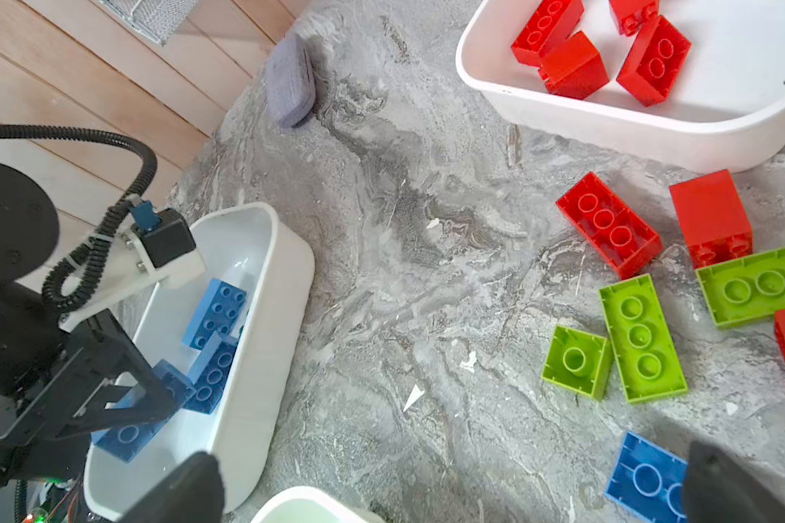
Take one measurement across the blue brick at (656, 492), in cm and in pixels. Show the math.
Real size ≈ 3.2 cm
Edges: (642, 517), (678, 457)
Size in pixels = √((678 − 642)² + (517 − 457)²) = 70 px
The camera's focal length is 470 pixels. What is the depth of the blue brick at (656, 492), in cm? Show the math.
Depth = focal length × real size / size in pixels = 470 × 3.2 / 70 = 21.5 cm
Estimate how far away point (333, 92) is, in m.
0.588
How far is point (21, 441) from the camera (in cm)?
27.5
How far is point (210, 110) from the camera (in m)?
0.774
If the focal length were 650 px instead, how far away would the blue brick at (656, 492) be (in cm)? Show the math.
Depth = focal length × real size / size in pixels = 650 × 3.2 / 70 = 29.7 cm
